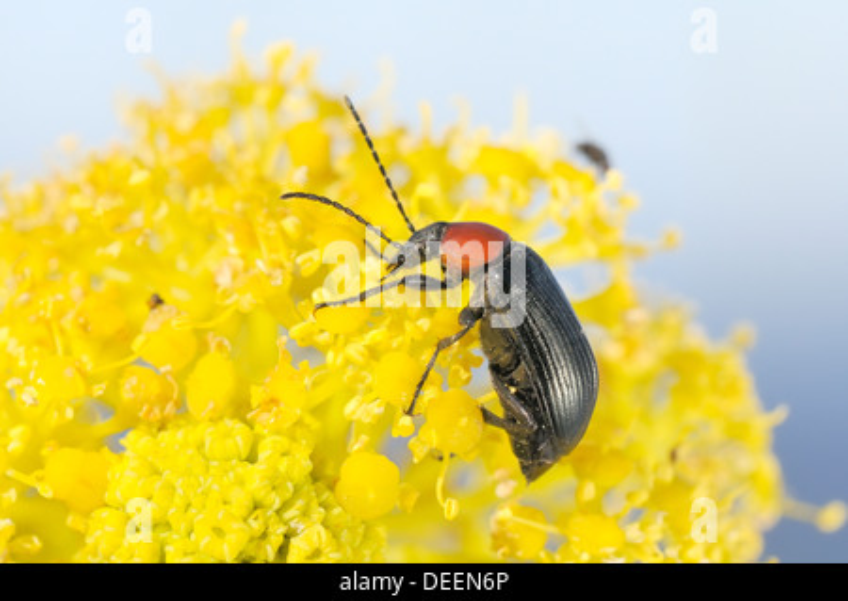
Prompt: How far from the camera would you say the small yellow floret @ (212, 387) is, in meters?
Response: Around 0.056 meters

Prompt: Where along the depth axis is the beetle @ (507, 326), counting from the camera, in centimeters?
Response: Around 5.7 centimeters

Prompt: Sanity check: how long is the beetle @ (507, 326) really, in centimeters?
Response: Around 1.4 centimeters

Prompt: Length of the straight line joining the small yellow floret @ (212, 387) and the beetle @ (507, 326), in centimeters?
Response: Around 1.0 centimeters

